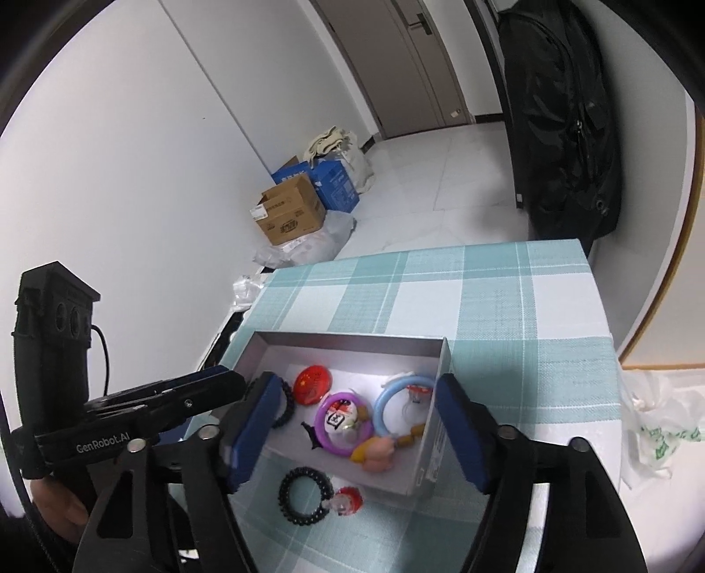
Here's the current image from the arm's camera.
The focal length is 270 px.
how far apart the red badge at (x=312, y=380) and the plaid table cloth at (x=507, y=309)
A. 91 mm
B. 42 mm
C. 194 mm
C
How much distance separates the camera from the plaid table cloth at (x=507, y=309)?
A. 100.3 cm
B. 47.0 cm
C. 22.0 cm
C
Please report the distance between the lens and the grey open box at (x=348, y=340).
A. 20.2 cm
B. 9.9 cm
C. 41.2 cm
A
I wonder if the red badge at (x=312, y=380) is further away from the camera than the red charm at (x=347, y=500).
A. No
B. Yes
B
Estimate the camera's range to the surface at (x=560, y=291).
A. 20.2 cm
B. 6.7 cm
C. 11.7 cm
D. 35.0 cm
A
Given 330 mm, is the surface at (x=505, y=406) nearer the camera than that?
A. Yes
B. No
A
